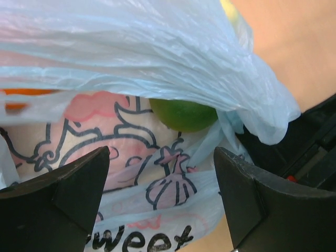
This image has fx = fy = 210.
To line up with the green round fruit @ (183, 113), the gripper must shift right.
The forward offset of the green round fruit @ (183, 113) from the gripper's fingertips along the gripper's axis is 4.0 cm.
